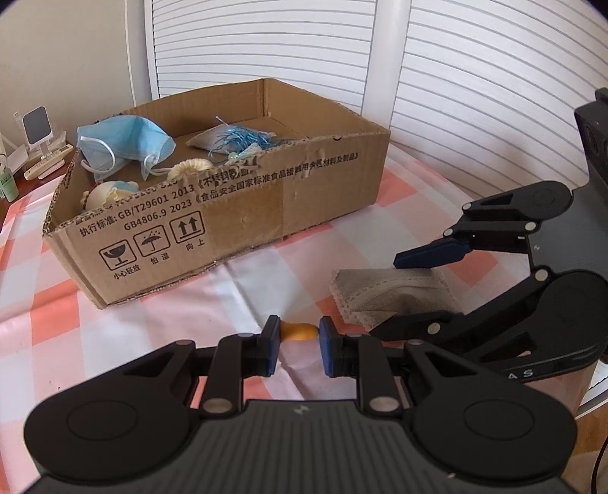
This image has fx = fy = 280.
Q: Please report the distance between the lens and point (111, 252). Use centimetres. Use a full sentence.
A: The camera sees point (111, 252) at a depth of 14.5 centimetres.
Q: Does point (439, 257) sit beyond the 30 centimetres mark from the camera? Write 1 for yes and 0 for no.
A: 0
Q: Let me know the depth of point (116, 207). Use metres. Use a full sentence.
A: Point (116, 207) has a depth from the camera of 0.129 metres.
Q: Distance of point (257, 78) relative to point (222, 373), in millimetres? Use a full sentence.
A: From point (222, 373) to point (257, 78) it is 621 millimetres.
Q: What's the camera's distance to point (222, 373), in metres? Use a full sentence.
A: The z-distance from the camera to point (222, 373) is 0.075 metres.
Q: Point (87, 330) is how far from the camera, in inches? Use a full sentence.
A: The camera sees point (87, 330) at a depth of 6.2 inches.
